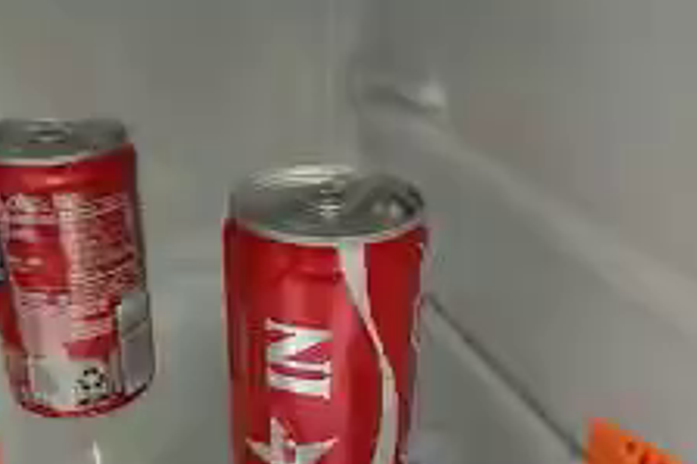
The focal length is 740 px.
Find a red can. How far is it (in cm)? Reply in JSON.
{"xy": [322, 241], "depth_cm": 18.8}
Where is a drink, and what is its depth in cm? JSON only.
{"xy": [54, 188], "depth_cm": 24.0}
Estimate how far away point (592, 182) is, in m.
0.237
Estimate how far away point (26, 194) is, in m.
0.240
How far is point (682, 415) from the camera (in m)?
0.215
